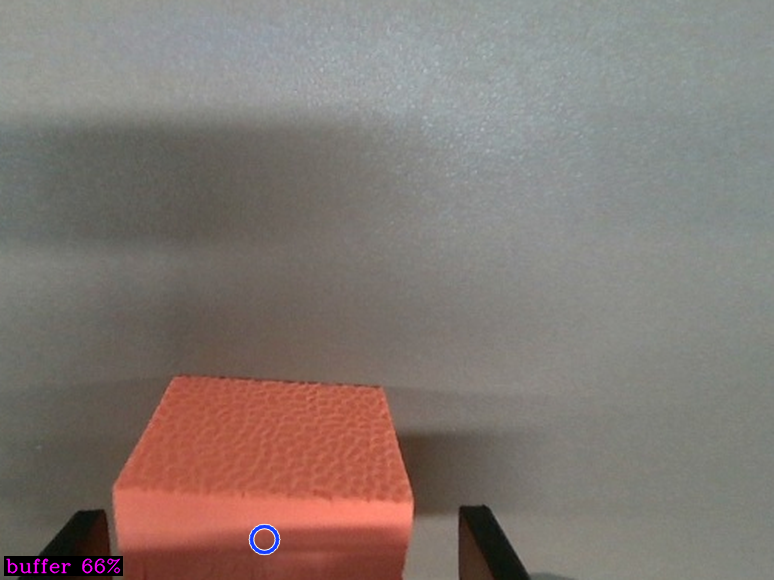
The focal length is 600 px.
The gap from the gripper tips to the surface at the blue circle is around 4.5 centimetres.
